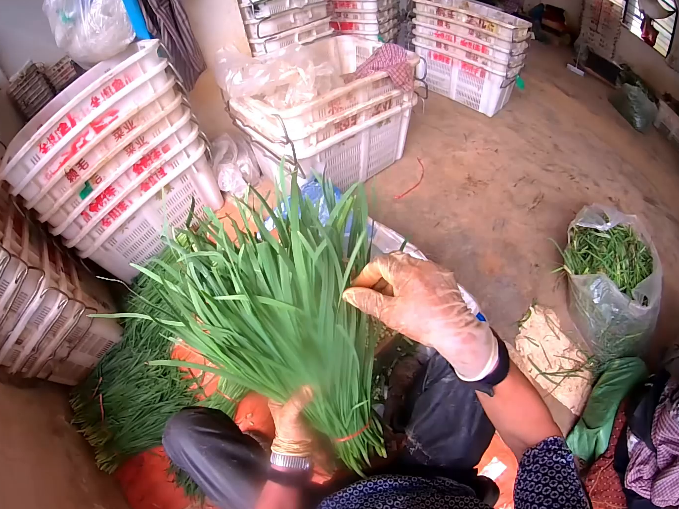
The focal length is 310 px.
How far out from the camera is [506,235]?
1135 mm

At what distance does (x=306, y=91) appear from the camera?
756mm

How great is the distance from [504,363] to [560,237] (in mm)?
1237

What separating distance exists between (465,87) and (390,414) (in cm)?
174.9

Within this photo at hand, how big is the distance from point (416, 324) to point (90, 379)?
117.3 centimetres

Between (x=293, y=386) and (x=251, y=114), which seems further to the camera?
(x=251, y=114)

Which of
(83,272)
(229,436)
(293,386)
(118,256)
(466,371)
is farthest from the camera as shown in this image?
(118,256)

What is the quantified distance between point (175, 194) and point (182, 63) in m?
0.518

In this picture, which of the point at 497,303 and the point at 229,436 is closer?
the point at 229,436

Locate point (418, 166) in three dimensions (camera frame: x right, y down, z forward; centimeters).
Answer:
(36.4, -40.4, 132.8)

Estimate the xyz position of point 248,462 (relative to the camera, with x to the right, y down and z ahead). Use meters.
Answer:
(-0.162, 0.379, 0.443)

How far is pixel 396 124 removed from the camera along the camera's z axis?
1.144 metres

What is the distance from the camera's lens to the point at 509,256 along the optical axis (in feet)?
3.584

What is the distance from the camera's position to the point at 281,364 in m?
0.371

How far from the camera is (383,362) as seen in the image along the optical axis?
2.784 ft

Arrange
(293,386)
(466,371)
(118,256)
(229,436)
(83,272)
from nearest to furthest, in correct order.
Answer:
(466,371) < (293,386) < (229,436) < (83,272) < (118,256)

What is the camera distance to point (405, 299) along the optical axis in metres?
0.300

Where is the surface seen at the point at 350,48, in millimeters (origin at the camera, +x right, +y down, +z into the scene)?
(64, -960, 1175)

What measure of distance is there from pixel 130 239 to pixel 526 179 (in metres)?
1.773

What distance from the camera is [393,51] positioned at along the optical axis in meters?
0.979

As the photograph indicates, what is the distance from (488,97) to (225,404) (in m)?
1.907

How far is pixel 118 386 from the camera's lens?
77.4 cm

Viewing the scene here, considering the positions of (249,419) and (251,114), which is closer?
(249,419)
